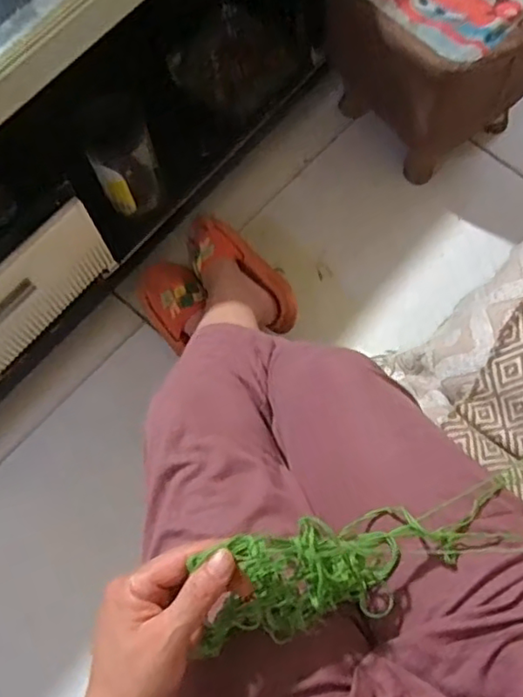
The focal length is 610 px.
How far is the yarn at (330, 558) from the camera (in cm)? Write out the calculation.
Endpoints: (186, 565), (502, 490)
Real size ≈ 21.5 cm
Size in pixels = √((502 − 186)² + (565 − 490)²) = 325 px
Distance = focal length × real size ÷ size in pixels = 610 × 21.5 ÷ 325 = 40.4 cm
